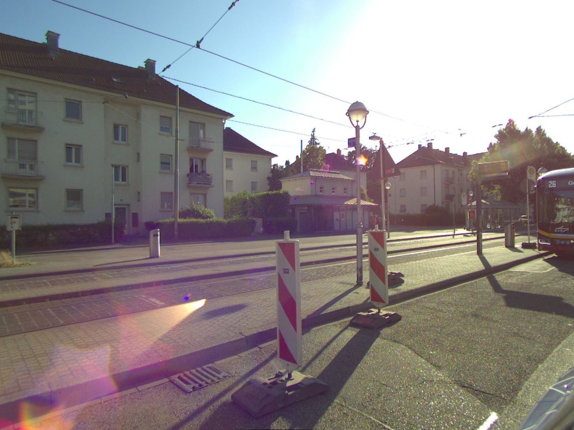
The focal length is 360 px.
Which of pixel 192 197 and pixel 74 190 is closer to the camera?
pixel 74 190

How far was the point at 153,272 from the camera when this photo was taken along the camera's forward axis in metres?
10.4

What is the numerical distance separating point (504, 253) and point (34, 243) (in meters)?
21.8

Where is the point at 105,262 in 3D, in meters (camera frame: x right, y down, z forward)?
(-6.11, 1.53, 11.78)

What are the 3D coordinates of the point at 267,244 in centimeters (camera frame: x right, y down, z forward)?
(-113, 159, 2000)

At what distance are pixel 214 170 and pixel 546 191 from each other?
23402mm

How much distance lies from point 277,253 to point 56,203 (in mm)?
16290

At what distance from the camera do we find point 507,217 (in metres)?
42.3

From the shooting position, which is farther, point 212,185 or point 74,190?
point 212,185

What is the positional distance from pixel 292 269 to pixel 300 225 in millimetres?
24018

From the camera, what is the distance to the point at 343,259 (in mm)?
12611

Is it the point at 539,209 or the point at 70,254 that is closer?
the point at 539,209

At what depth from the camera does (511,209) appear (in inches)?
1890

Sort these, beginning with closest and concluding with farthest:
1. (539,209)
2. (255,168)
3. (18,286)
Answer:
(18,286), (539,209), (255,168)

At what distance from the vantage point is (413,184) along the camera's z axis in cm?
6473

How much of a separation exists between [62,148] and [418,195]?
56243 mm

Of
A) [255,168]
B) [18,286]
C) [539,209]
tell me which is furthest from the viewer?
[255,168]

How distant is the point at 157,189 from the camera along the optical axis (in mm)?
27001

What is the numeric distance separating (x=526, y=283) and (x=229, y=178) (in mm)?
42561

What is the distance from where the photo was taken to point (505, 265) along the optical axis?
10608mm

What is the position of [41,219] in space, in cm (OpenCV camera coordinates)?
(-1545, 27, 2187)

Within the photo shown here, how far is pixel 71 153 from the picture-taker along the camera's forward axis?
23.2 meters

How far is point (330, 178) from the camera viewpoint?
3756 cm
